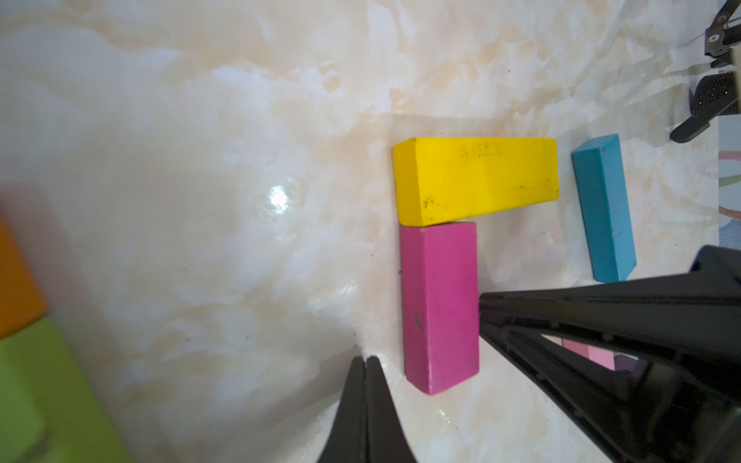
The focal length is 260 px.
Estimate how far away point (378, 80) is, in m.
0.098
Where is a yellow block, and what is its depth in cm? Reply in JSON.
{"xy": [459, 177], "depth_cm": 9.8}
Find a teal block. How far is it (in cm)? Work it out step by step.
Position in the image: (598, 156)
Edge pixels: (582, 213), (629, 205)
Span in pixels = √((629 − 582)² + (213 − 205)²) = 48 px
True span ≈ 3.0 cm
Depth = focal length × true span / span in pixels = 260 × 3.0 / 48 = 16.2 cm
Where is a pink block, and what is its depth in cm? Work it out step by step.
Position in the image: (438, 249)
Edge pixels: (438, 225), (443, 390)
Span in pixels = √((443 − 438)² + (390 − 225)²) = 165 px
True span ≈ 5.8 cm
Depth = focal length × true span / span in pixels = 260 × 5.8 / 165 = 9.1 cm
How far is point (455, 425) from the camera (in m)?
0.123
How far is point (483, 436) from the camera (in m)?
0.132
